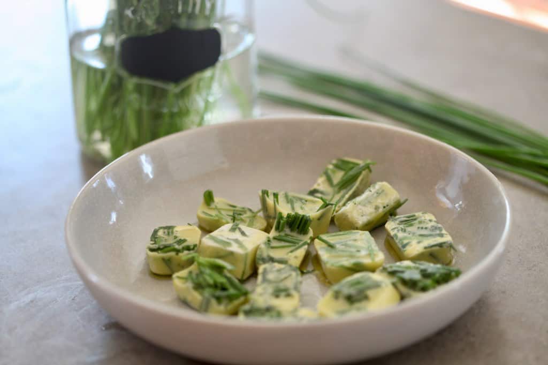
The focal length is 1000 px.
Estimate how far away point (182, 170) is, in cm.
47.8
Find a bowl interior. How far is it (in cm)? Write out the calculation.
Pixel: (271, 166)
Opposite edges: (73, 206), (487, 173)
Size in pixels = sqrt((487 - 73)^2 + (206 - 173)^2) = 415 px
Actual size: about 19.4 cm
Distance from the camera = focal length * actual size / size in pixels = 1000 * 19.4 / 415 = 46.7 cm
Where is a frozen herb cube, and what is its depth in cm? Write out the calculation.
Pixel: (358, 295)
Opposite edges: (318, 304), (393, 287)
Size in pixels = sqrt((393 - 318)^2 + (304 - 287)^2) = 77 px
Actual size: about 2.9 cm
Distance from the camera = focal length * actual size / size in pixels = 1000 * 2.9 / 77 = 37.7 cm
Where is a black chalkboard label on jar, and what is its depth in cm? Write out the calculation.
Pixel: (171, 53)
Opposite edges: (120, 60), (220, 47)
Size in pixels = sqrt((220 - 120)^2 + (60 - 47)^2) = 101 px
Actual size: about 5.0 cm
Distance from the camera = focal length * actual size / size in pixels = 1000 * 5.0 / 101 = 49.5 cm
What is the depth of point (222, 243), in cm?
41.4
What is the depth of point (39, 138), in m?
0.586
